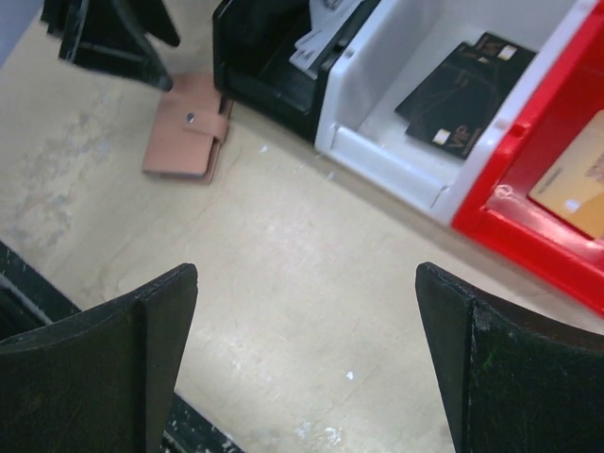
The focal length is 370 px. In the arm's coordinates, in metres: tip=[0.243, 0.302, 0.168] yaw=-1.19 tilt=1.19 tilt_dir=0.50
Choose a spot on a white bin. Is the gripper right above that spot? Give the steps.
White bin: pixel (408, 35)
Where the gripper would land: (362, 304)
Gap right in the picture ≈ 0.053 m
Gap up in the picture ≈ 0.205 m
Picture right, in the arm's axes = (cos(yaw), sin(yaw)) = (cos(-1.19), sin(-1.19)) = (0.372, -0.928)
Picture up, in the arm's axes = (-sin(yaw), cos(yaw)) = (0.928, 0.372)
Move = gap right · picture right + gap up · picture up = 0.053 · (0.372, -0.928) + 0.205 · (0.928, 0.372) = (0.210, 0.027) m
Target = tip + move = (0.243, 0.302) + (0.210, 0.027) = (0.453, 0.329) m
Length of the move = √(0.210² + 0.027²) = 0.212 m
Lined up (within 0.02 m)? 0.212 ≥ 0.02, so no
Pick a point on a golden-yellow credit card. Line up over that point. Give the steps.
Golden-yellow credit card: pixel (569, 191)
Where the gripper would land: (362, 304)
Gap right in the picture ≈ 0.155 m
Gap up in the picture ≈ 0.075 m
Picture right, in the arm's axes = (cos(yaw), sin(yaw)) = (cos(-1.19), sin(-1.19)) = (0.372, -0.928)
Picture up, in the arm's axes = (-sin(yaw), cos(yaw)) = (0.928, 0.372)
Move = gap right · picture right + gap up · picture up = 0.155 · (0.372, -0.928) + 0.075 · (0.928, 0.372) = (0.127, -0.116) m
Target = tip + move = (0.243, 0.302) + (0.127, -0.116) = (0.370, 0.186) m
Length of the move = √(0.127² + (-0.116)²) = 0.172 m
Already lined up (within 0.02 m)? 0.172 ≥ 0.02, so no
